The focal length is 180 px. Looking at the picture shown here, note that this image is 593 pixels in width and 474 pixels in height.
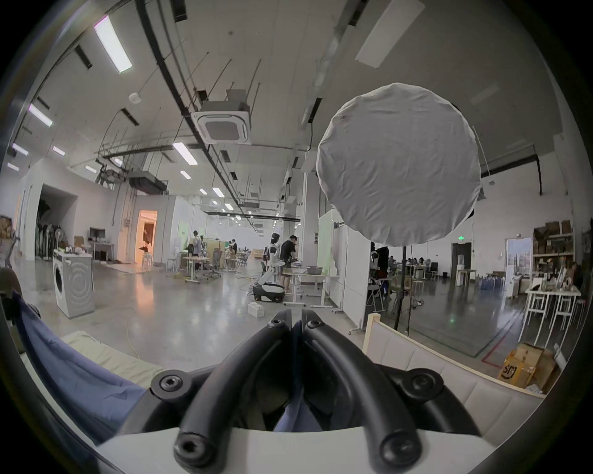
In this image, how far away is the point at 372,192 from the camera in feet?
2.463

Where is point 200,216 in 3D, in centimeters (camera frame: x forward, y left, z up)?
(587.3, 356.6, 77.4)

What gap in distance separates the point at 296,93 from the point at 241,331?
4.401 meters

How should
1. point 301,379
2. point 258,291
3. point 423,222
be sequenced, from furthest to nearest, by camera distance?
point 258,291 > point 423,222 > point 301,379

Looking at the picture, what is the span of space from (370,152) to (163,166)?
6569mm

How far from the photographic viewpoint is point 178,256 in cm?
490.6

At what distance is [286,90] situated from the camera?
9.079 ft

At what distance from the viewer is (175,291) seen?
10.251ft

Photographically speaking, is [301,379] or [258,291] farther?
[258,291]

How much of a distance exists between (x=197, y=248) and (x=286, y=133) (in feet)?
14.017

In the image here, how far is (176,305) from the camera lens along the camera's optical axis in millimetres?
2460

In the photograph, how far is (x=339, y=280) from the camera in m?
3.425

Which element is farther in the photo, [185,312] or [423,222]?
[185,312]

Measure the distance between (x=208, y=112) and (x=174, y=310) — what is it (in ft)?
10.167

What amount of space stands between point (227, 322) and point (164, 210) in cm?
482.4

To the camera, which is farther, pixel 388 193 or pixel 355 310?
pixel 355 310

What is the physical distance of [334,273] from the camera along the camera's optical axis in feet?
11.608

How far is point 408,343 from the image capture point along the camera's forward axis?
1.763 ft

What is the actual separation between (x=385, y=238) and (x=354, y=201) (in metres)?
0.268

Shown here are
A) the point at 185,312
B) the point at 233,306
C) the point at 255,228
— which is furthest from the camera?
the point at 255,228

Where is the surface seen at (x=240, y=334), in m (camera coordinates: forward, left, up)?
(2.034, 0.749, -1.305)

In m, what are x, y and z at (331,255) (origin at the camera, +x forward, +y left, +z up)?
(3.656, -0.748, -0.397)

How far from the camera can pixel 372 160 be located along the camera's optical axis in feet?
2.130
